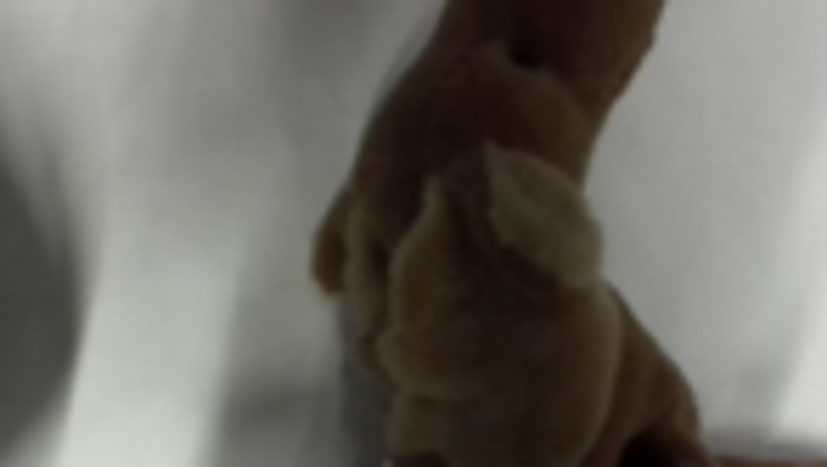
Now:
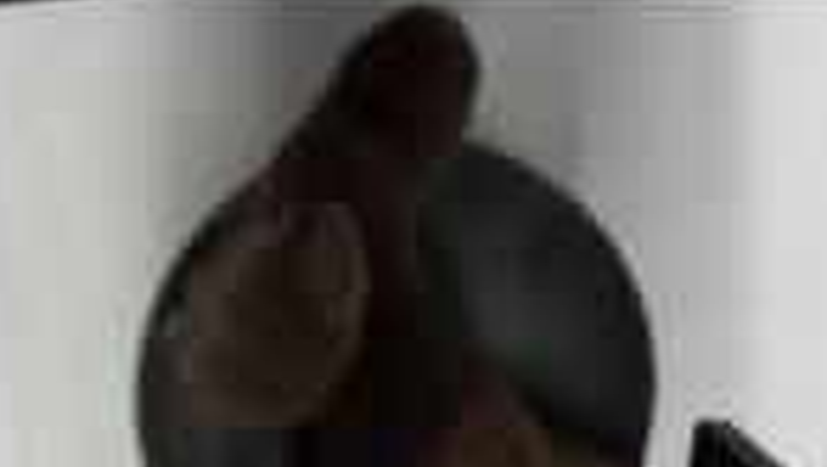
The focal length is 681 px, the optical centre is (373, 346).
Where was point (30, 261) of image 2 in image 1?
out of view
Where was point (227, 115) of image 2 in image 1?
out of view
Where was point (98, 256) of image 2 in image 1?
out of view
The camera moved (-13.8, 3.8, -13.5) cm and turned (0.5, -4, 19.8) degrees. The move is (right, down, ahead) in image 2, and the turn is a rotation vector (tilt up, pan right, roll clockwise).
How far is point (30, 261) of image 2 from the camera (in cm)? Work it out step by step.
In image 1: out of view, so can't triangulate
Estimated depth ~ 27.0 cm
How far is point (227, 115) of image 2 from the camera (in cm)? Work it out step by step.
In image 1: out of view, so can't triangulate
Estimated depth ~ 27.0 cm
